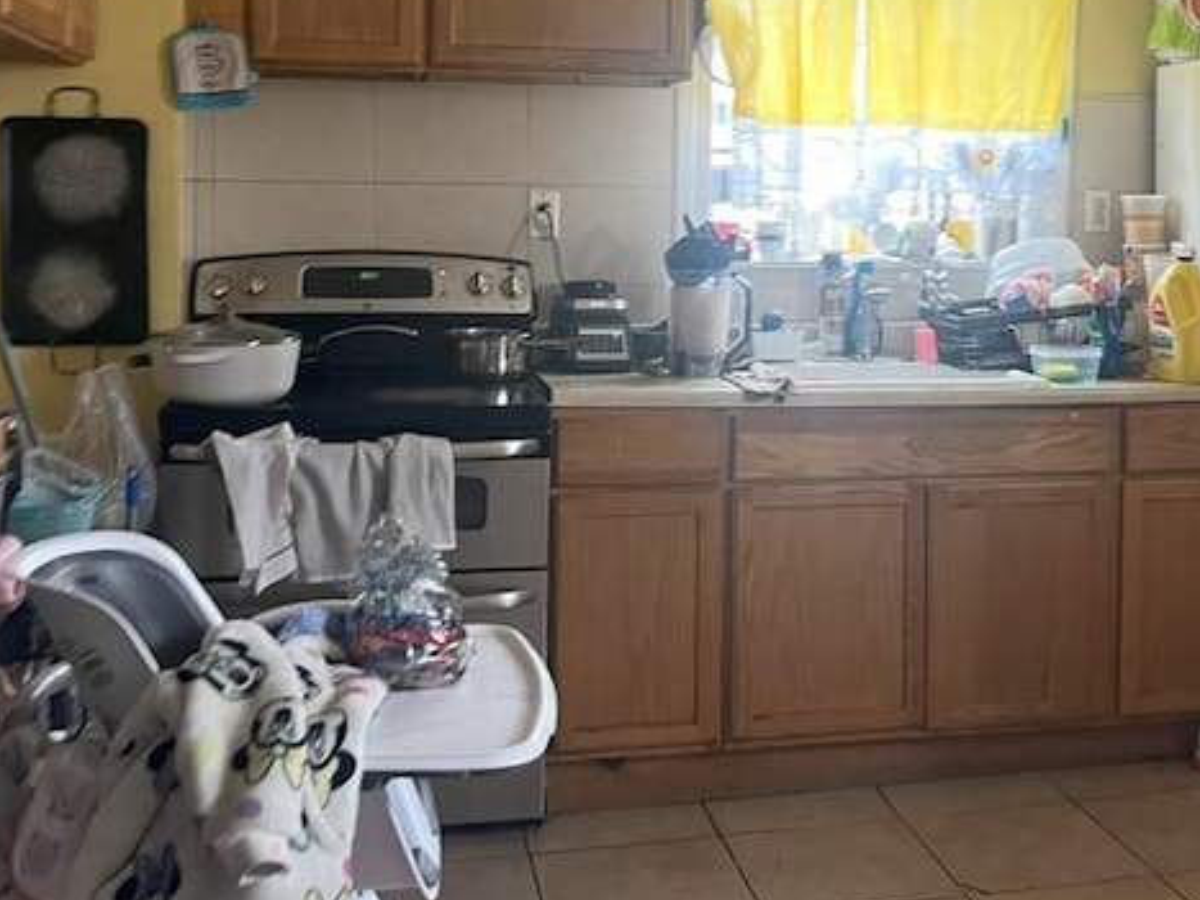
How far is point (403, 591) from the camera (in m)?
1.755
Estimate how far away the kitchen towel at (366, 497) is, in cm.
308.2
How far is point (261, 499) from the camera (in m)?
3.020
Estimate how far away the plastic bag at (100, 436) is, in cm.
300.8
